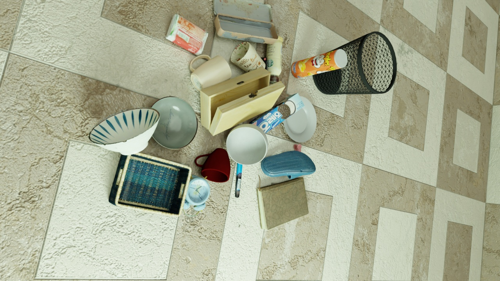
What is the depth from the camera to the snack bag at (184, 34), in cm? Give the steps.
Opposite edges: (169, 25), (204, 45)
True size across the view: about 12.0 cm
Size in pixels = sqrt((204 - 169)^2 + (45 - 25)^2) = 40 px
Focal length: about 360 px
Depth = focal length * true size / size in pixels = 360 * 12.0 / 40 = 108.0 cm
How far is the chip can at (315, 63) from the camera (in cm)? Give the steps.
Opposite edges: (290, 70), (347, 56)
True size across the view: about 20.5 cm
Size in pixels = sqrt((347 - 290)^2 + (70 - 56)^2) = 59 px
Depth = focal length * true size / size in pixels = 360 * 20.5 / 59 = 125.1 cm
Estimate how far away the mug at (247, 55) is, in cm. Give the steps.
Opposite edges: (245, 41), (264, 68)
True size across the view: about 10.9 cm
Size in pixels = sqrt((264 - 245)^2 + (68 - 41)^2) = 33 px
Depth = focal length * true size / size in pixels = 360 * 10.9 / 33 = 118.9 cm
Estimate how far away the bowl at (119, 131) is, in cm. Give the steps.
Opposite edges: (90, 131), (154, 131)
True size across the view: about 16.0 cm
Size in pixels = 154 - 90 = 64 px
Depth = focal length * true size / size in pixels = 360 * 16.0 / 64 = 90.0 cm
